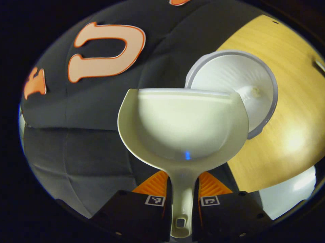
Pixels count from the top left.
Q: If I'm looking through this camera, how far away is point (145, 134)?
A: 163 mm.
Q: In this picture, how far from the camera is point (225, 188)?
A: 68 mm.
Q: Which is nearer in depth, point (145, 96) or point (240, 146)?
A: Point (240, 146).
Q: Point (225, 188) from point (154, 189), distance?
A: 66 mm.
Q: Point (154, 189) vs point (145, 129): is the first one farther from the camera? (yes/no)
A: No.
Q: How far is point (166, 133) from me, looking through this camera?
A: 159 mm.
